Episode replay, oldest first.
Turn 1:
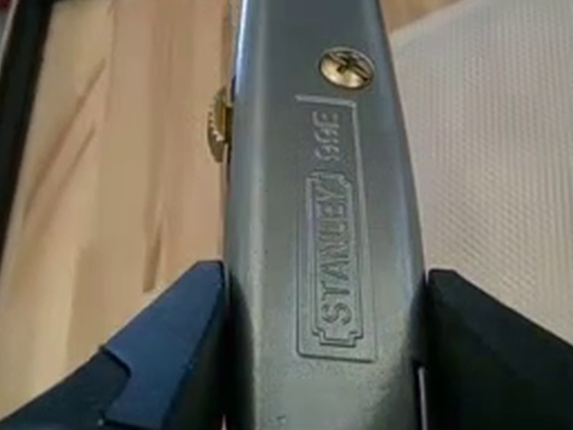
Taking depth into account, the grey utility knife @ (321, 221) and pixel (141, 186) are 33.5 cm apart.
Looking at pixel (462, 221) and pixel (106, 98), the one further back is pixel (106, 98).
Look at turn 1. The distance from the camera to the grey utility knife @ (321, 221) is 10.5 cm.
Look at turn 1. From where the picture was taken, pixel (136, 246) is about 40.5 cm away.
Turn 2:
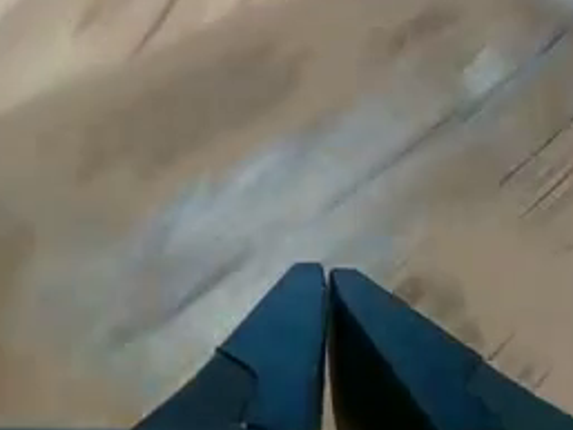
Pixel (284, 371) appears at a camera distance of 7.2 cm.
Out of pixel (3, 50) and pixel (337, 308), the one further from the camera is pixel (3, 50).
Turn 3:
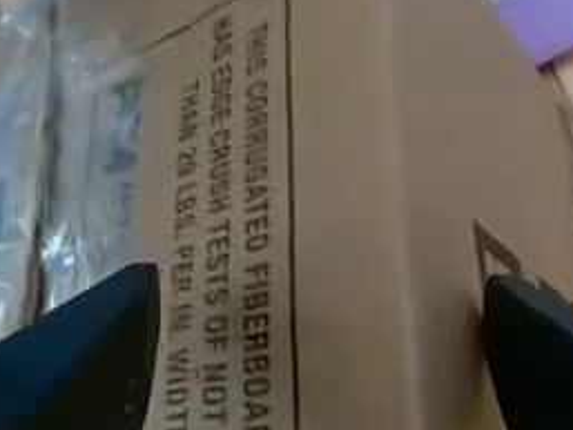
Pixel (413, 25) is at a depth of 11.9 cm.
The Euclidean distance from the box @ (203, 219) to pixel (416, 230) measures 3.6 cm.
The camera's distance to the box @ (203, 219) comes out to 11.8 cm.
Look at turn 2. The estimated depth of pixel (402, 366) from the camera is 7.3 cm.
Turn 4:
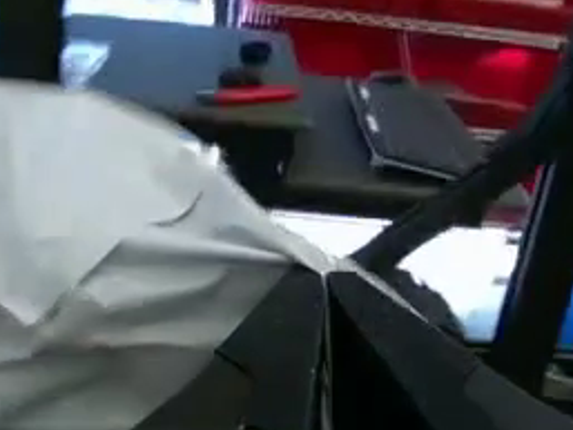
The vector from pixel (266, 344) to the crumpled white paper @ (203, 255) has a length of 3.4 cm.
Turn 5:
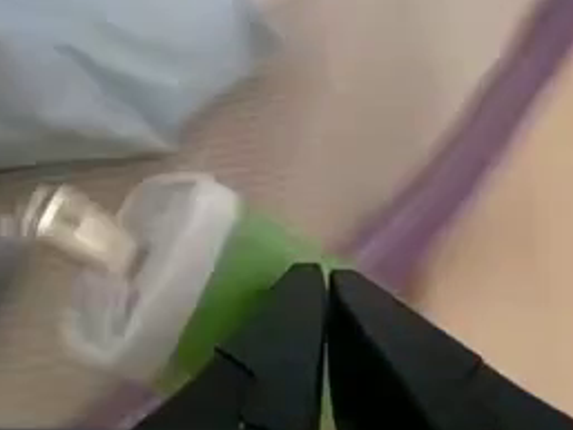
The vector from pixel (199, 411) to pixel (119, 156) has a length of 11.2 cm.
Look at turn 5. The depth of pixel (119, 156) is 16.7 cm.
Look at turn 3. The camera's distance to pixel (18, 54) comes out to 16.4 cm.
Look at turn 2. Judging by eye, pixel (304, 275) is 10.1 cm from the camera.
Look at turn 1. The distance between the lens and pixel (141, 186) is 42.7 cm.
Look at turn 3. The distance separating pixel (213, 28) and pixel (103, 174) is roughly 3.5 cm.
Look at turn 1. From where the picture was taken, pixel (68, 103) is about 48.6 cm away.
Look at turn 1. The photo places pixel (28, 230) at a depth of 43.7 cm.
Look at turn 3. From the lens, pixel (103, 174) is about 13.6 cm away.
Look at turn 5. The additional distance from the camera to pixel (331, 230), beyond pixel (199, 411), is 10.2 cm.
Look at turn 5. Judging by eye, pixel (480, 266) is 16.3 cm from the camera.
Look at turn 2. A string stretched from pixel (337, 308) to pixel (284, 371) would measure 2.3 cm.
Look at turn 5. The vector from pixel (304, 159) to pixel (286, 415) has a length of 11.6 cm.
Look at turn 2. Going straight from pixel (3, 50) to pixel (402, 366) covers 40.7 cm.
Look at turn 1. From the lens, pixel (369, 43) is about 12.7 cm away.
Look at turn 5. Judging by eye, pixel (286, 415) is 6.3 cm from the camera.
